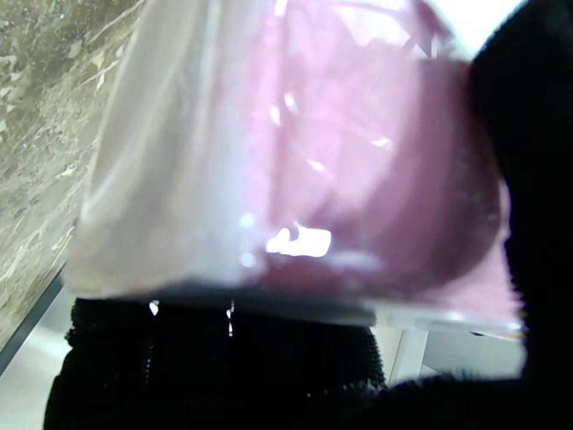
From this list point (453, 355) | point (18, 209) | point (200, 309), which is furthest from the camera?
point (453, 355)

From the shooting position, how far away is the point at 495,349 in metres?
0.784

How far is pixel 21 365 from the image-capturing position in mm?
460

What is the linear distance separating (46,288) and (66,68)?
39.3 centimetres

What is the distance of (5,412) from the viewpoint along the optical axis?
1.436 feet

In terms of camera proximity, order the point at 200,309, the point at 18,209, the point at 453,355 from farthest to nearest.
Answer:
the point at 453,355 > the point at 18,209 > the point at 200,309

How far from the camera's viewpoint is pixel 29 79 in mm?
184

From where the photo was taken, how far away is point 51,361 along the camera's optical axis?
1.563ft

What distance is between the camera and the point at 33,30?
166 mm

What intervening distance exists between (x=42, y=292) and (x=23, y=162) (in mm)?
284

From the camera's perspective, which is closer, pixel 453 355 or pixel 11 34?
pixel 11 34

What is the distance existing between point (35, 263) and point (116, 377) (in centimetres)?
37.4

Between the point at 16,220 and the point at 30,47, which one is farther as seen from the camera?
the point at 16,220

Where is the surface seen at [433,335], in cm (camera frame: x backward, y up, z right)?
(-72.2, -26.1, 31.7)

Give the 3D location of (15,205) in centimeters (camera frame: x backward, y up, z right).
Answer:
(-24.4, 0.7, -21.2)

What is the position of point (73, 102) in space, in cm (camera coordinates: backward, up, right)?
(-24.2, 8.6, -16.4)

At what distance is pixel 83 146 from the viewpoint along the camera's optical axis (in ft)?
0.978

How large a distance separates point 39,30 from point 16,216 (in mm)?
159

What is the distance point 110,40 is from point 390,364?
695mm

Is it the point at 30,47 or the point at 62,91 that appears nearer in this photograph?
the point at 30,47

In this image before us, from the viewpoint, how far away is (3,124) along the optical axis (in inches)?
7.25

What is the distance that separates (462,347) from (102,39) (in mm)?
852

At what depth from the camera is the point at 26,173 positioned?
0.769 feet
